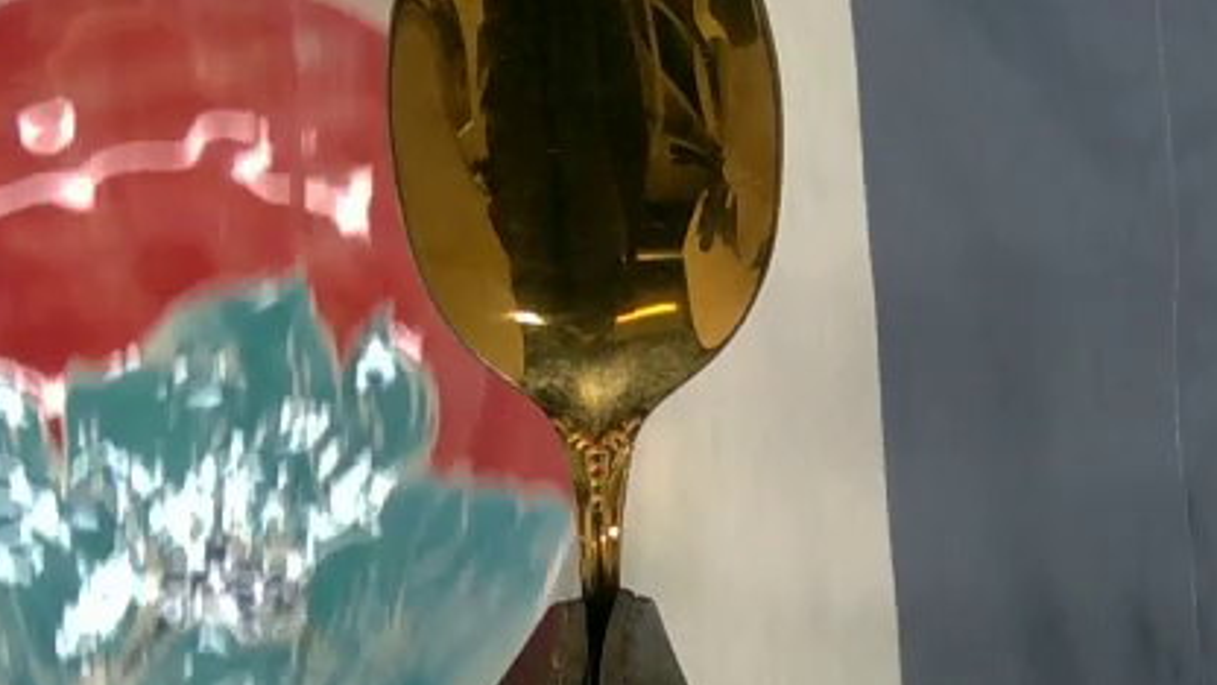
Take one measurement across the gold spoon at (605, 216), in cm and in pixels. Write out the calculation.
Physical size ~ 4.1 cm
Edge pixels: (405, 216), (776, 216)
Size in the image = 776 - 405 = 371 px
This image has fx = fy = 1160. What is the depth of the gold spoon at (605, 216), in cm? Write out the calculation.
Depth = focal length * physical size / size in the image = 1160 * 4.1 / 371 = 12.8 cm
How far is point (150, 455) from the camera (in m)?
0.286
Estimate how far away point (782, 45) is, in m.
0.285
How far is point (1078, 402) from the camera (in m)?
0.279
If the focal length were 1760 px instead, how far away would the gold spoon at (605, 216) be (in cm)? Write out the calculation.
Depth = focal length * physical size / size in the image = 1760 * 4.1 / 371 = 19.5 cm
